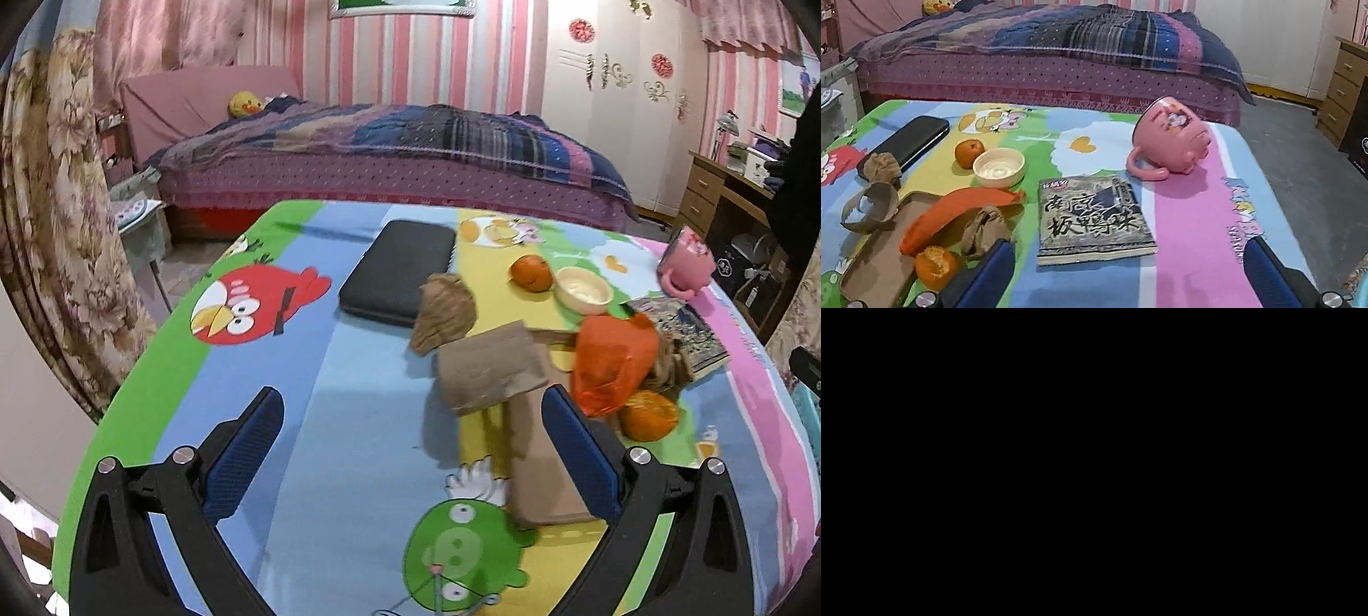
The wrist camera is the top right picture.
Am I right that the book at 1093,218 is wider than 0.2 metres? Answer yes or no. No
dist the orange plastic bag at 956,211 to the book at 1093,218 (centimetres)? Straight line: 11.9 centimetres.
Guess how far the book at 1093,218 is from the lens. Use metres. Depth: 0.253 metres.
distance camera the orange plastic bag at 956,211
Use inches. Somewhere near 7.9 inches.
